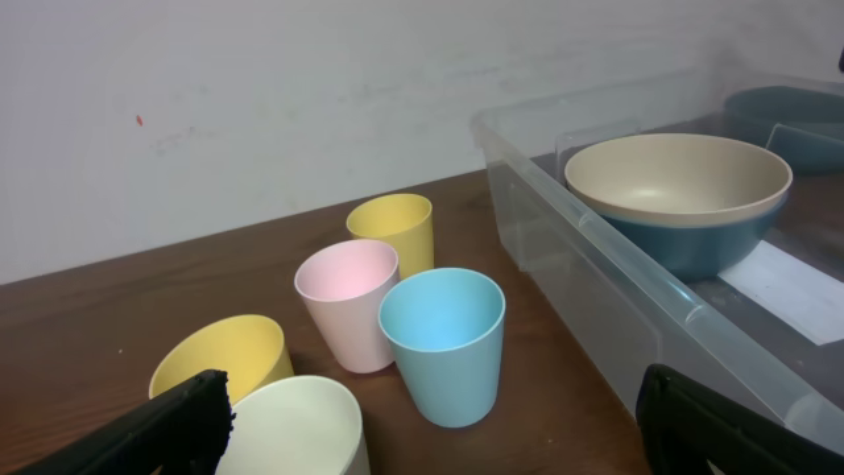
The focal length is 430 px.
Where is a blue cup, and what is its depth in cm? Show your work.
Position in the image: (441, 317)
Edges: (434, 422), (445, 268)
Apparent size = sqrt((445 - 434)^2 + (422 - 268)^2) = 154 px
Actual size: about 9.9 cm
Distance = focal length * actual size / apparent size = 430 * 9.9 / 154 = 27.6 cm
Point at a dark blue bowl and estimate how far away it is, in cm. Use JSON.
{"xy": [695, 251], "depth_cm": 32.1}
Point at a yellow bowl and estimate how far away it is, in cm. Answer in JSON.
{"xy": [239, 347], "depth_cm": 28.1}
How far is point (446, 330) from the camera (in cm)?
30.3
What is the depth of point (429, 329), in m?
0.299
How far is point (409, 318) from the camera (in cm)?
28.7
